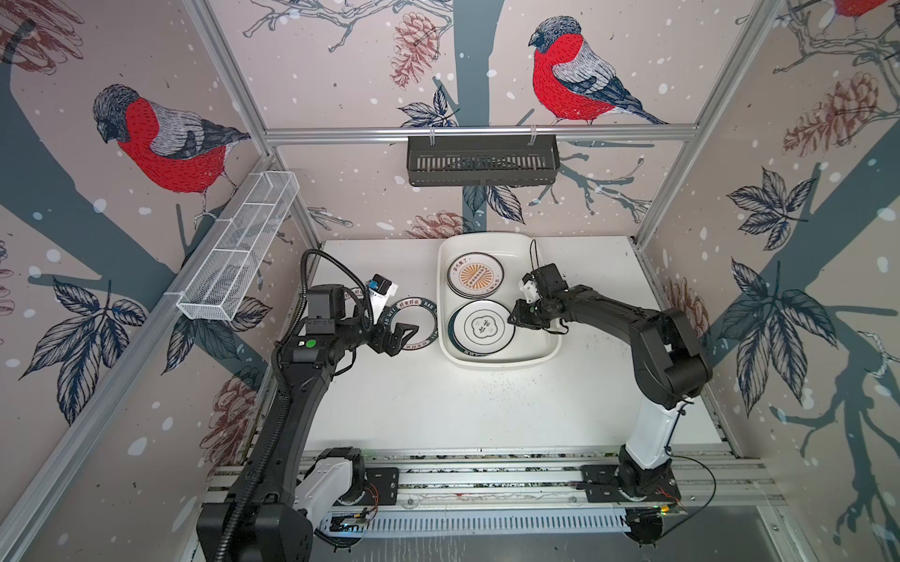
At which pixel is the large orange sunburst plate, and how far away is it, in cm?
(471, 276), 110.5 cm
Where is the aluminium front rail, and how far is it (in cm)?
(498, 473), 77.9 cm
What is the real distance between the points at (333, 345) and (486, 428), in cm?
47.6
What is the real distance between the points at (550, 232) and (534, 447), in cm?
73.7
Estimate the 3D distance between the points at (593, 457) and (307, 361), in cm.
69.5
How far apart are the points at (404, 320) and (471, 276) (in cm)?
25.5
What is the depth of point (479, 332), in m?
0.98
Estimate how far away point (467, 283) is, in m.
1.09
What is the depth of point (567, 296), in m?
0.71
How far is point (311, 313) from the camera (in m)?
0.58
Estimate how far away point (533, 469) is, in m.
0.78
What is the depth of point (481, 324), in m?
0.99
